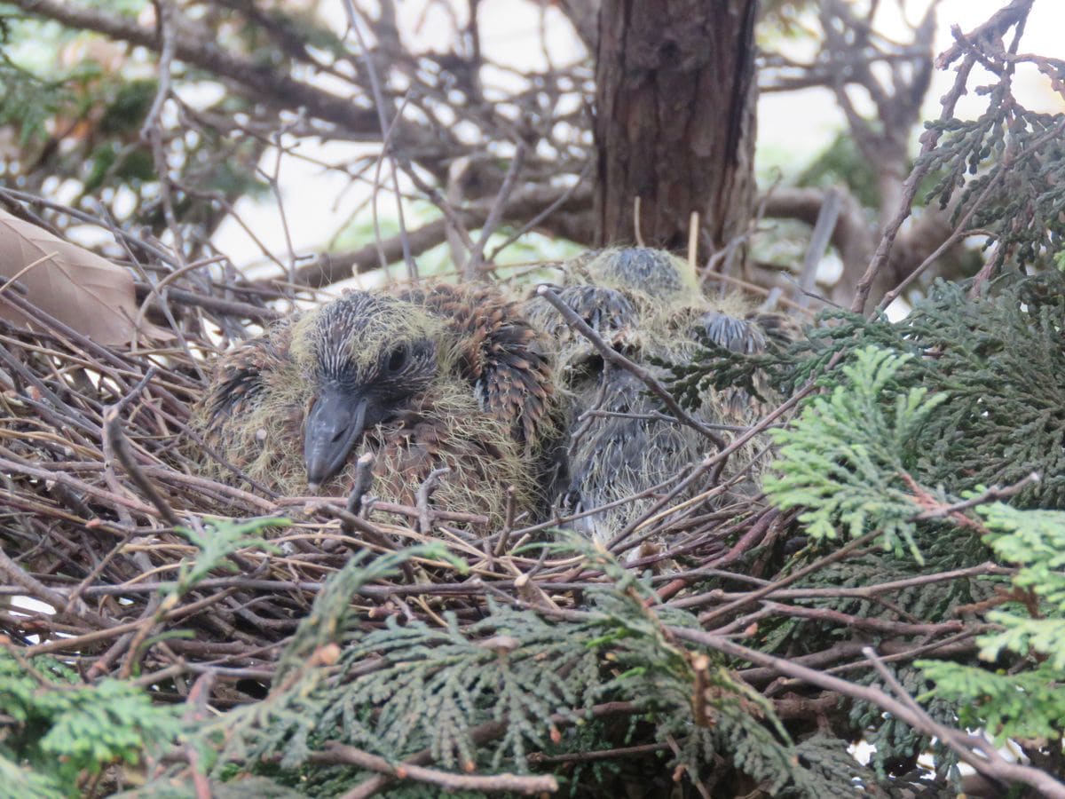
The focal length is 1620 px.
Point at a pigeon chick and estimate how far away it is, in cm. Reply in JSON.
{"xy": [387, 400], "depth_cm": 43.5}
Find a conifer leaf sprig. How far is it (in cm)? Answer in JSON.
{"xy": [856, 453], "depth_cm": 31.6}
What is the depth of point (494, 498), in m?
0.425
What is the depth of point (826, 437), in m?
0.316
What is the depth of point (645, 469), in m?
0.421
